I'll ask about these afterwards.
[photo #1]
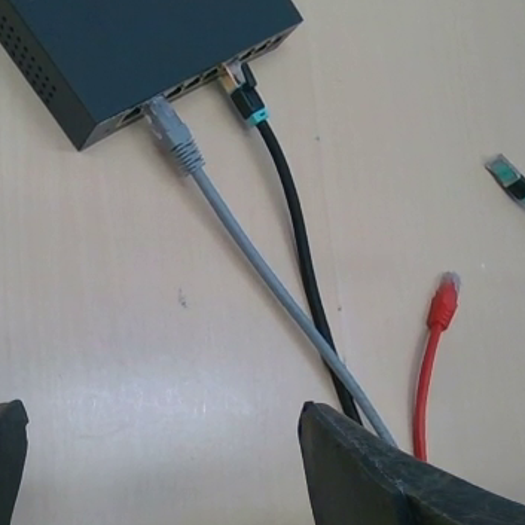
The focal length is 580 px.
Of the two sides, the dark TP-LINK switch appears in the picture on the left.
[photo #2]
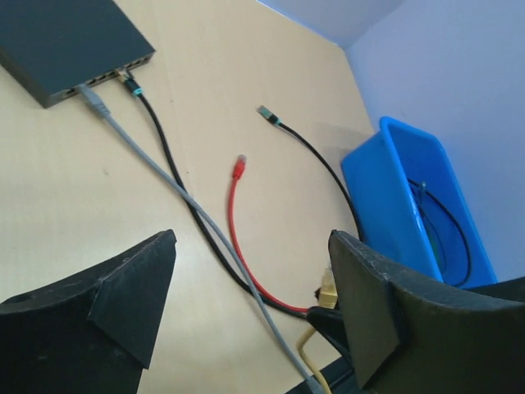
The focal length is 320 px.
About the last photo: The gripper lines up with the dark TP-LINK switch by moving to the left.
